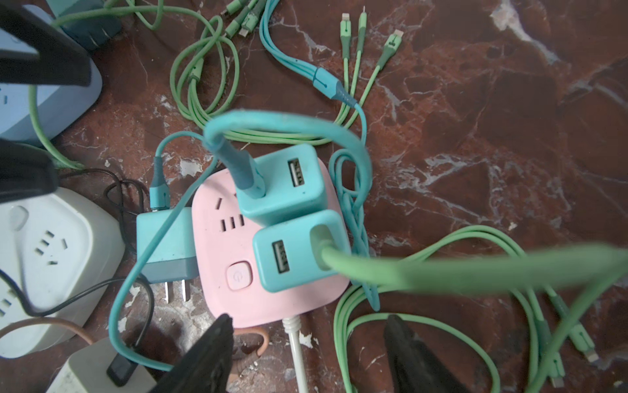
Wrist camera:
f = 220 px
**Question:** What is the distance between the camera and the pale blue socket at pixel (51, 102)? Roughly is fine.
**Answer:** 0.18 meters

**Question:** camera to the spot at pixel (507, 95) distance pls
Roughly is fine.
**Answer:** 0.18 meters

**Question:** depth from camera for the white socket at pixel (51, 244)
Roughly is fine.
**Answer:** 0.15 meters

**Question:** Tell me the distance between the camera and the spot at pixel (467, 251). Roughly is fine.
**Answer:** 0.16 meters

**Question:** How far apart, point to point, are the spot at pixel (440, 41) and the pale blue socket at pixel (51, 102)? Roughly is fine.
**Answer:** 0.33 meters

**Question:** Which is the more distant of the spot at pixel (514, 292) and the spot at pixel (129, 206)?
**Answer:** the spot at pixel (129, 206)

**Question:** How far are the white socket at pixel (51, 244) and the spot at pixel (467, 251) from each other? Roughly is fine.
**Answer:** 0.29 meters

